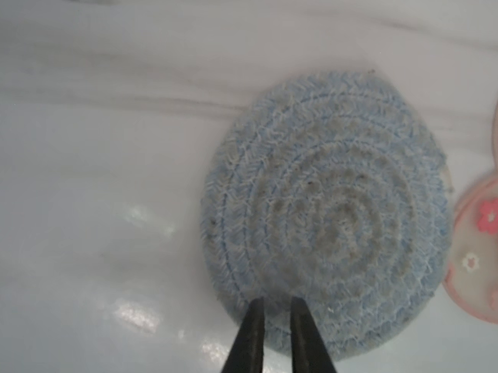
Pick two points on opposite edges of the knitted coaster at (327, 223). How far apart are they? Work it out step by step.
Physical size ≈ 10.5 cm
Opposite edges: (202, 212), (452, 218)
Size in pixels = √((452 - 202)² + (218 - 212)²) = 250 px
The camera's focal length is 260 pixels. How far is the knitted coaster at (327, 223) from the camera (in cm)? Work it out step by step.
Distance from the camera = focal length × physical size / size in pixels = 260 × 10.5 / 250 = 10.9 cm
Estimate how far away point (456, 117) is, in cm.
11.0
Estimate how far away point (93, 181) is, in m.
0.092
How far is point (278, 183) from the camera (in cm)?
10.0
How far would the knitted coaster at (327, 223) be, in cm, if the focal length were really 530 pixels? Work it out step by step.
Distance from the camera = focal length × physical size / size in pixels = 530 × 10.5 / 250 = 22.3 cm
